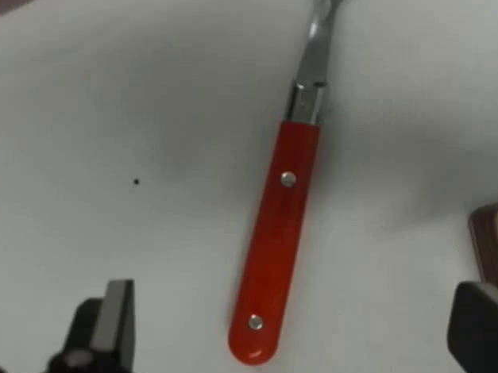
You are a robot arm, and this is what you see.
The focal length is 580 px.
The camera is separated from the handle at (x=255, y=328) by 0.212 m.
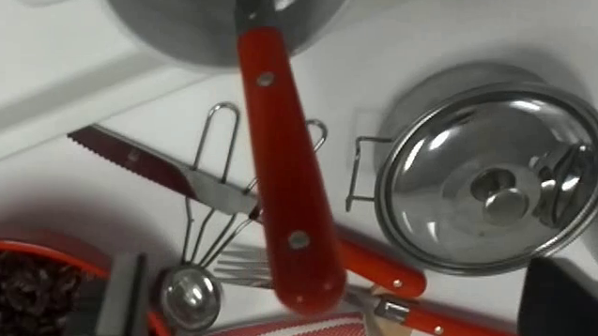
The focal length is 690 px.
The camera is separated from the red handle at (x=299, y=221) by 0.161 m.
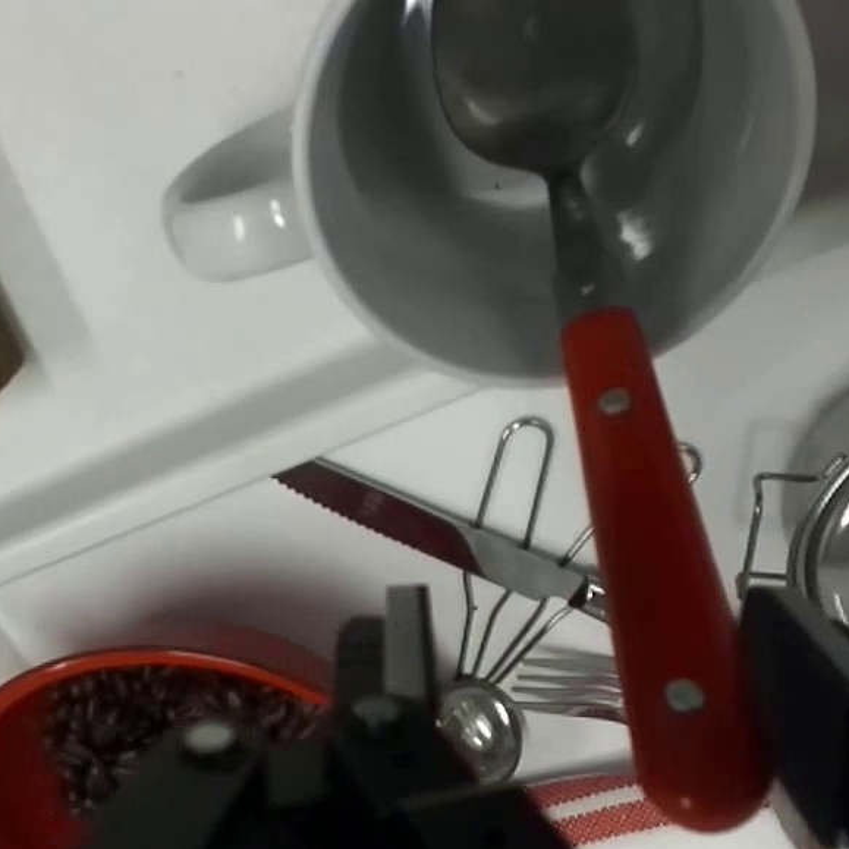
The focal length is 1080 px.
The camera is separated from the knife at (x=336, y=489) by 0.321 m.
